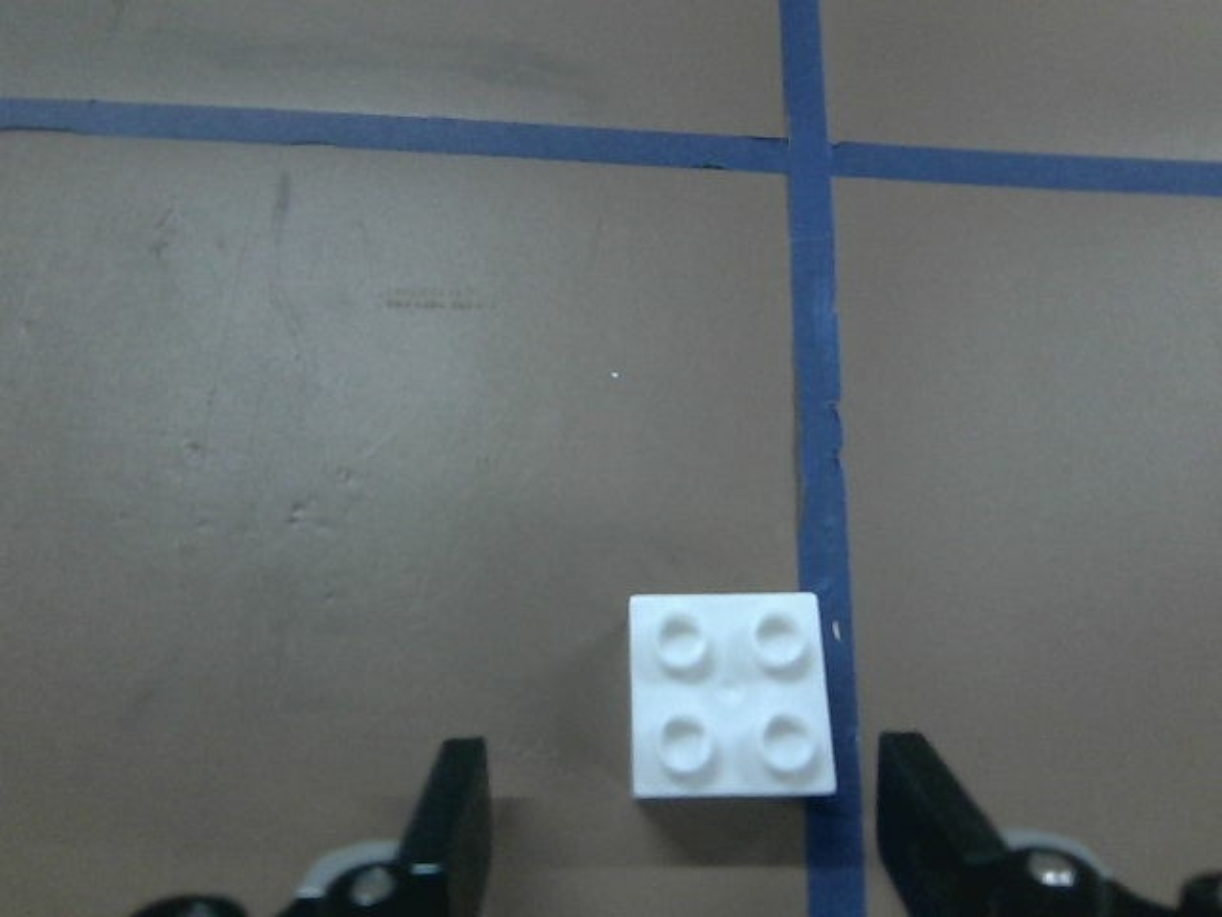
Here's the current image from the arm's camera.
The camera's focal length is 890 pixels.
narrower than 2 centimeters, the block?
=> no
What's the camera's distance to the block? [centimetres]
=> 14.5
